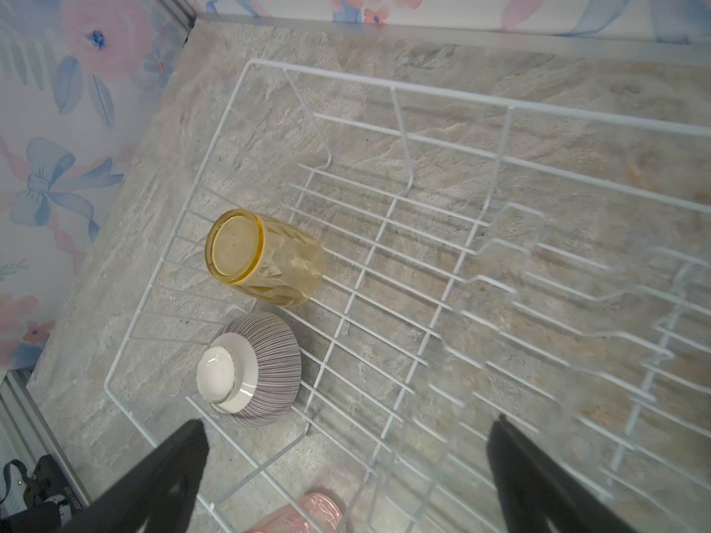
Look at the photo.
Question: Can you see whether the spot at (103, 278) or the spot at (334, 340) is farther from the camera?
Options: the spot at (334, 340) | the spot at (103, 278)
Answer: the spot at (103, 278)

Question: How far off is the spot at (120, 304) from whoever took this picture?
Options: 47.0 centimetres | 101.8 centimetres | 21.7 centimetres
Answer: 47.0 centimetres

Question: Which of these two is further from the camera: the spot at (608, 42), the spot at (549, 483)?
Options: the spot at (608, 42) | the spot at (549, 483)
Answer: the spot at (608, 42)

Question: Distance, the spot at (106, 335) to the spot at (608, 42)?
Options: 73.0 centimetres | 34.6 centimetres
Answer: 73.0 centimetres

